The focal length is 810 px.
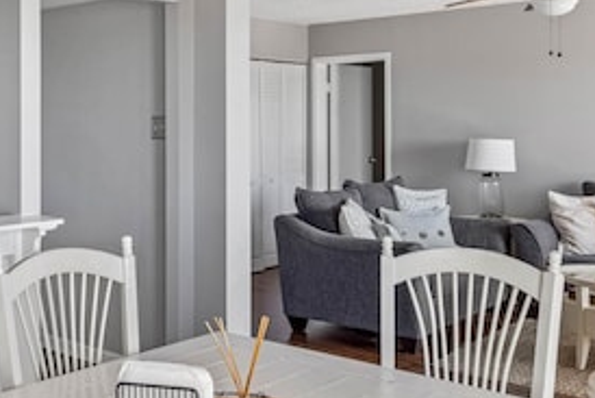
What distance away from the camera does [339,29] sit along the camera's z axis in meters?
8.27

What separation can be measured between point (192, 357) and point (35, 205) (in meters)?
1.70

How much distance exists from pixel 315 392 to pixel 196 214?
2.48 m

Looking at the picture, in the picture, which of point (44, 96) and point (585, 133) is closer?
point (44, 96)

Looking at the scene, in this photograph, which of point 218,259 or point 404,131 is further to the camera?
point 404,131

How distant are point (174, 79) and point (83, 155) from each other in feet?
2.87

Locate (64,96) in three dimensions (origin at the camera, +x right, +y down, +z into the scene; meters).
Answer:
(-1.45, -0.63, 4.90)

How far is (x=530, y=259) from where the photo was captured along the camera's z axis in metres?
5.67

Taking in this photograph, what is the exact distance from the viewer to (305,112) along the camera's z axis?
27.8ft

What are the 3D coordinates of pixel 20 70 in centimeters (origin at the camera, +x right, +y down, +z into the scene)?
(-123, -57, 346)

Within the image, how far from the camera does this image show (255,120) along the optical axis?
7732mm

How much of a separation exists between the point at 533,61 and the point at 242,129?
380cm

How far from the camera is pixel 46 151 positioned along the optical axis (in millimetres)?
4993

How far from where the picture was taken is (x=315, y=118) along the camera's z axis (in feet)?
27.8

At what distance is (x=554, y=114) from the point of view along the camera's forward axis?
23.5 feet

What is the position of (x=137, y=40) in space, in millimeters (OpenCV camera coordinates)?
(-900, -897, 4494)

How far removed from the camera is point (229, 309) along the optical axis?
4.24 metres

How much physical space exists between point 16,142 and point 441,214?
3.34 metres

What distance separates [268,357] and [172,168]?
226 centimetres

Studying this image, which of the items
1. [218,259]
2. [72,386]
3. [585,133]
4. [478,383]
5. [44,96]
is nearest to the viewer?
[72,386]

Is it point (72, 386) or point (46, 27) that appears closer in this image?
point (72, 386)

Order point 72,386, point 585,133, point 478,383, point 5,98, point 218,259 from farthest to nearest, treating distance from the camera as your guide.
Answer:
point 585,133
point 218,259
point 5,98
point 478,383
point 72,386

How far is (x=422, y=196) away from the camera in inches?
252
